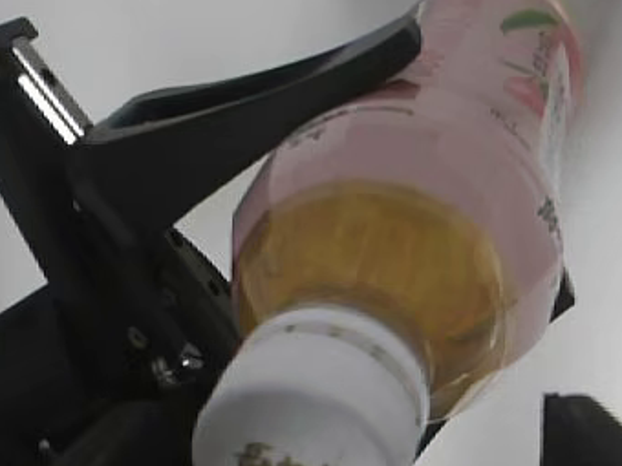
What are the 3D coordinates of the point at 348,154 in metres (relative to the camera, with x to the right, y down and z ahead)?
(0.006, -0.012, 0.138)

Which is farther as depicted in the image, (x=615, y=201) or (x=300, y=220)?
(x=615, y=201)

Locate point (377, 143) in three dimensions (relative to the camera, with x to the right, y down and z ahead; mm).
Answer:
(10, -14, 138)

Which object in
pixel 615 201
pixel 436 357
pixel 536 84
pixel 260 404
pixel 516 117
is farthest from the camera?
pixel 615 201

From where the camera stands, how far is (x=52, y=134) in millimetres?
178

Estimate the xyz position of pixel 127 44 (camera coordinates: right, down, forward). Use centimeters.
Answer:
(-7.4, -7.6, 37.2)

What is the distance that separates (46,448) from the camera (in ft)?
0.605

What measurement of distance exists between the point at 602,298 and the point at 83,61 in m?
0.230

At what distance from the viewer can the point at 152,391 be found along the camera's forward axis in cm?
17.9

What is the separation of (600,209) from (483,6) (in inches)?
3.97

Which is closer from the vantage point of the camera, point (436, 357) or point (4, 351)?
point (436, 357)

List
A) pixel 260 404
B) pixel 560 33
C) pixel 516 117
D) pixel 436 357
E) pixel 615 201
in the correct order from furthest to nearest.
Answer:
1. pixel 615 201
2. pixel 560 33
3. pixel 516 117
4. pixel 436 357
5. pixel 260 404

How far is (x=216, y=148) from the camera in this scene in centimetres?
16.6

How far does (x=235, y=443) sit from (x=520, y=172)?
67mm

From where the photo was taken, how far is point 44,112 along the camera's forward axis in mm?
179

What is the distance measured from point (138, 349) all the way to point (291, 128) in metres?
0.054

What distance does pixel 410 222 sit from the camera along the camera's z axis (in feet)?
0.420

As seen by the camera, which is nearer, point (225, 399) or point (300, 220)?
point (225, 399)

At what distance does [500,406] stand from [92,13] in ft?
0.747

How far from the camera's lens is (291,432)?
0.102 meters

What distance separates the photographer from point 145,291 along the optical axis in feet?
0.577

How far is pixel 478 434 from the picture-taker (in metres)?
0.358

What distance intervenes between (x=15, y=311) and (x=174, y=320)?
0.033m
